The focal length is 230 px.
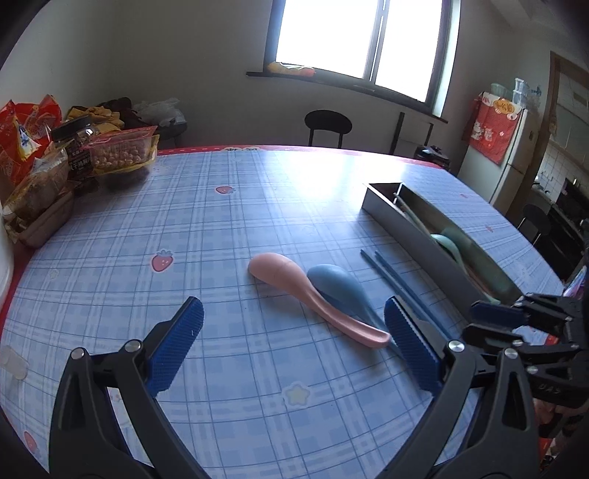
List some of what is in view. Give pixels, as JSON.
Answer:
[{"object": "dark-lidded jar", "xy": [76, 147]}]

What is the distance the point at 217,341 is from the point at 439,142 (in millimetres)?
2058

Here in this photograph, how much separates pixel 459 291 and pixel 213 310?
0.25 m

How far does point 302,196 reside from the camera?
13.53 inches

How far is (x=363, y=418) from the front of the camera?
118 mm

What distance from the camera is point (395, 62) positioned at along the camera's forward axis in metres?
1.14

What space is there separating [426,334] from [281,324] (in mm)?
125

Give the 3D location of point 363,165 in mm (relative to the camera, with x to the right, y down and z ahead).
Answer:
(166, -172, 511)

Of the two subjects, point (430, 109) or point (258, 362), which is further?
point (430, 109)

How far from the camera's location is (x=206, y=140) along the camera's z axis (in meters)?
1.07

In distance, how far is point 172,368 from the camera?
0.226 ft

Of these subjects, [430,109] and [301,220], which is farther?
[430,109]

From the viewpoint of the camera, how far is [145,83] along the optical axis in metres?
0.76

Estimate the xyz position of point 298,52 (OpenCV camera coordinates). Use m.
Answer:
(0.025, -1.076, 1.002)

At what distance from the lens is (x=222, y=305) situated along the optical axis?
0.18 metres

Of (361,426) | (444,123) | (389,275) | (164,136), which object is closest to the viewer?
(361,426)

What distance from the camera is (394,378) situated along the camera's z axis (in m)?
0.14

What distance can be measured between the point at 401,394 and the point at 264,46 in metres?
1.33
